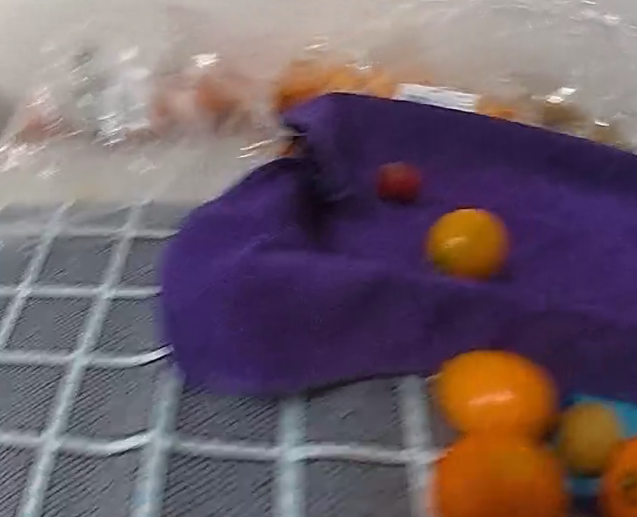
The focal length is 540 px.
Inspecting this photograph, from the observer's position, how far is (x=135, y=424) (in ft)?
0.541

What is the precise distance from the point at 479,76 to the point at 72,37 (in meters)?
0.305

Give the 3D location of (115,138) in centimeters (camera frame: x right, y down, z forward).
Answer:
(-11.8, -7.5, 29.5)

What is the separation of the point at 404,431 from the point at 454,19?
1.124 feet

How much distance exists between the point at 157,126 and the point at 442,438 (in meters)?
0.238

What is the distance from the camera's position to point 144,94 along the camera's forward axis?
31.2cm

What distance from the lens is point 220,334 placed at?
0.551 feet

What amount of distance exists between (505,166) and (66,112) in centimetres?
27.5

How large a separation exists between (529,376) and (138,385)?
13.2cm

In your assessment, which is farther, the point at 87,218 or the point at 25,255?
the point at 87,218

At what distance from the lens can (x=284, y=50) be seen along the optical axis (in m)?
0.467

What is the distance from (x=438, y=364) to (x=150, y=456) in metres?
0.103

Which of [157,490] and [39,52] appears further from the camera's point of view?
[39,52]

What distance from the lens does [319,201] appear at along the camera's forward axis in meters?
0.250

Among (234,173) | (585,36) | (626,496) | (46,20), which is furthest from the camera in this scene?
(46,20)

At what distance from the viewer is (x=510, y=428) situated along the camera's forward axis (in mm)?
146

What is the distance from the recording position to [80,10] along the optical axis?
1.470ft

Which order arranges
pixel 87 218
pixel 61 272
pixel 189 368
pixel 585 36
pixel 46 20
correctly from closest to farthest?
1. pixel 189 368
2. pixel 61 272
3. pixel 87 218
4. pixel 585 36
5. pixel 46 20

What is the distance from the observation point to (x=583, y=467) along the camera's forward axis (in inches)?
5.86

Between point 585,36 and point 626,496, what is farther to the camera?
point 585,36

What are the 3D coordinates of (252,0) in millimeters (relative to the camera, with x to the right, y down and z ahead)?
(-65, -236, 445)

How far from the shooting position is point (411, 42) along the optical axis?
15.58 inches

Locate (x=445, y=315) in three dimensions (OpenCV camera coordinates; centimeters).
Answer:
(4.3, 1.9, 17.8)
